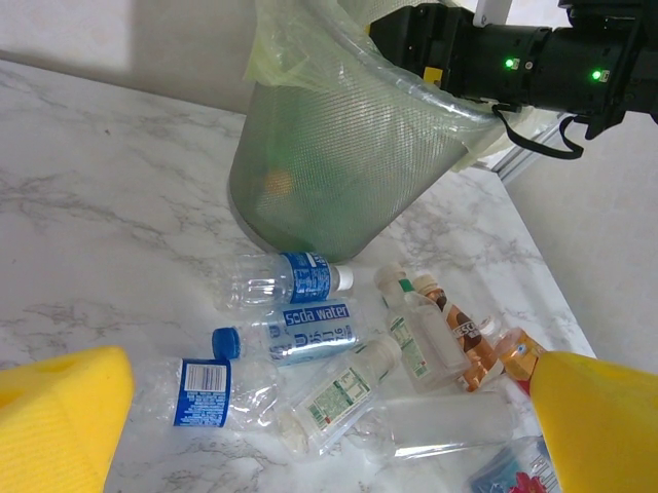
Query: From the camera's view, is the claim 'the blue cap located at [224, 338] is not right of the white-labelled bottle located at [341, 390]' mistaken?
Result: no
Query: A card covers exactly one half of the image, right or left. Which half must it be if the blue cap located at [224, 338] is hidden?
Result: left
